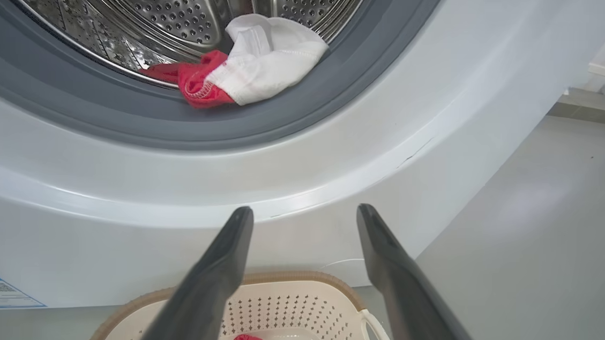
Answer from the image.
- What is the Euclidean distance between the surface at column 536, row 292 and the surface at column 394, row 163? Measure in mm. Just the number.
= 526
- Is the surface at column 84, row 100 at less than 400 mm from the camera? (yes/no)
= Yes.
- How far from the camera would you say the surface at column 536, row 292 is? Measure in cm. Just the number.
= 47.8
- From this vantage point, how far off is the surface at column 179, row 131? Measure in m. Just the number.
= 0.195
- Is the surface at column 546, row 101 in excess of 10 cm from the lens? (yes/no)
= Yes.
